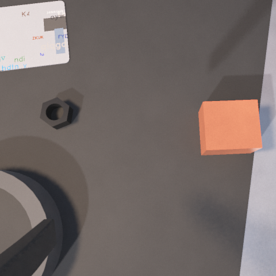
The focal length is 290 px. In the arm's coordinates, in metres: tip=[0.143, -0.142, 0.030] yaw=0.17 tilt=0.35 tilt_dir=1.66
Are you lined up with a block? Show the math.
Block: at (229, 127)
Going straight down, the gripper lands at: (169, 210)
Gap right in the picture ≈ 0.041 m
Gap up in the picture ≈ 0.054 m
Picture right, in the arm's axes = (cos(yaw), sin(yaw)) = (cos(0.17), sin(0.17)) = (0.986, 0.169)
Picture up, in the arm's axes = (-sin(yaw), cos(yaw)) = (-0.169, 0.986)
Move = gap right × picture right + gap up × picture up = 0.041 × (0.986, 0.169) + 0.054 × (-0.169, 0.986) = (0.031, 0.060) m
Goal = tip + move = (0.143, -0.142) + (0.031, 0.060) = (0.174, -0.082) m
Length of the move = √(0.031² + 0.060²) = 0.068 m
Lined up (within 0.02 m)? 0.068 ≥ 0.02, so no
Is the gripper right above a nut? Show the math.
Nut: at (49, 110)
Going straight down, the gripper lands at: (169, 210)
Gap right in the picture ≈ -0.087 m
Gap up in the picture ≈ 0.075 m
Picture right, in the arm's axes = (cos(yaw), sin(yaw)) = (cos(0.17), sin(0.17)) = (0.986, 0.169)
Picture up, in the arm's axes = (-sin(yaw), cos(yaw)) = (-0.169, 0.986)
Move = gap right × picture right + gap up × picture up = -0.087 × (0.986, 0.169) + 0.075 × (-0.169, 0.986) = (-0.098, 0.059) m
Goal = tip + move = (0.143, -0.142) + (-0.098, 0.059) = (0.045, -0.083) m
Length of the move = √((-0.098)² + 0.059²) = 0.114 m
Lined up (within 0.02 m)? 0.114 ≥ 0.02, so no
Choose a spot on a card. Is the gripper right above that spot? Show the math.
Card: at (27, 36)
Going straight down, the gripper lands at: (169, 210)
Gap right in the picture ≈ -0.108 m
Gap up in the picture ≈ 0.136 m
Picture right, in the arm's axes = (cos(yaw), sin(yaw)) = (cos(0.17), sin(0.17)) = (0.986, 0.169)
Picture up, in the arm's axes = (-sin(yaw), cos(yaw)) = (-0.169, 0.986)
Move = gap right × picture right + gap up × picture up = -0.108 × (0.986, 0.169) + 0.136 × (-0.169, 0.986) = (-0.129, 0.116) m
Goal = tip + move = (0.143, -0.142) + (-0.129, 0.116) = (0.014, -0.026) m
Length of the move = √((-0.129)² + 0.116²) = 0.173 m
Lined up (within 0.02 m)? 0.173 ≥ 0.02, so no
